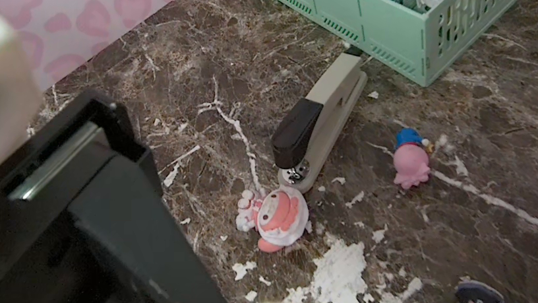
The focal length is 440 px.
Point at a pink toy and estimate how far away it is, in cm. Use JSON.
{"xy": [410, 146], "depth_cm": 39.7}
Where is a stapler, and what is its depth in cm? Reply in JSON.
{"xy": [308, 130], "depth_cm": 40.7}
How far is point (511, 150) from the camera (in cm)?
39.3
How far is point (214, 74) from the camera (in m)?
0.569
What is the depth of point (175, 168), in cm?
49.4
